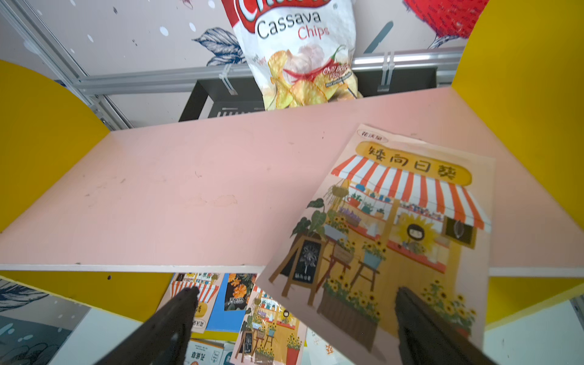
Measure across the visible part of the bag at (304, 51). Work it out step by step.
Physical size: about 15.4 cm
Opposite edges: (244, 55), (354, 49)
Apparent size = sqrt((354 - 244)^2 + (55 - 49)^2) = 110 px
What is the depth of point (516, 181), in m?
0.149
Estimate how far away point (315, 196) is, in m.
0.167
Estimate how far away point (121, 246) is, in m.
0.174
